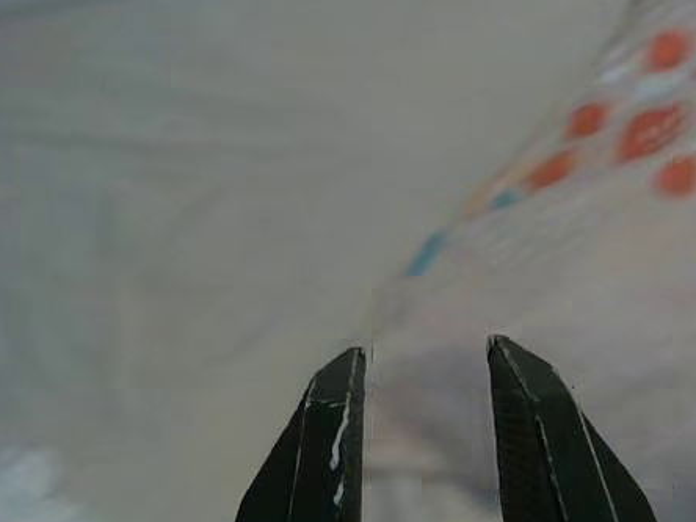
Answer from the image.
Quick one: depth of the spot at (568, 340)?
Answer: around 27.8 cm
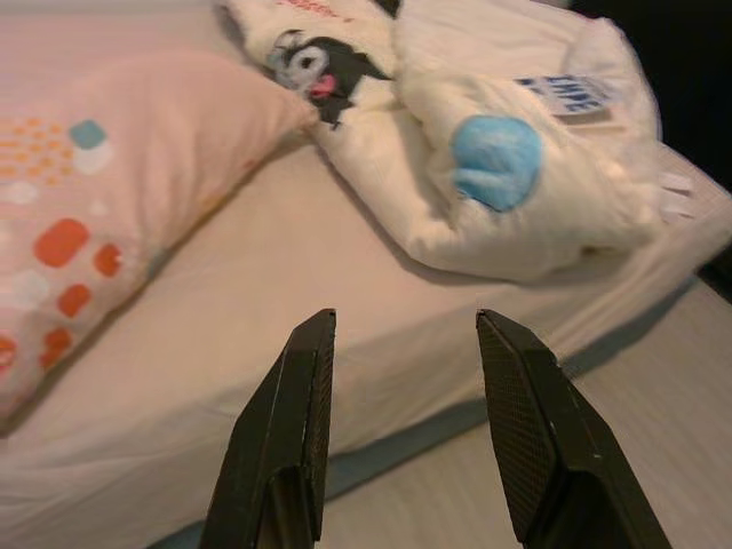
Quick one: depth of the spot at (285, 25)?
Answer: around 71.8 cm
